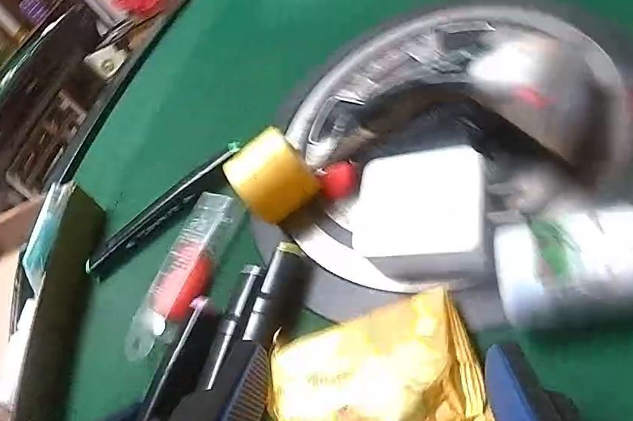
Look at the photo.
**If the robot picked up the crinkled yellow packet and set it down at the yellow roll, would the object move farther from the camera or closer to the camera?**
Farther

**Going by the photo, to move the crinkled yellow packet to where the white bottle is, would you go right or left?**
Right

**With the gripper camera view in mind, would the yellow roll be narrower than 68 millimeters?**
Yes

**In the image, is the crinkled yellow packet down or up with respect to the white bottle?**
Down

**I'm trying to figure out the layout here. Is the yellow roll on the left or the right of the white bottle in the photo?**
Left

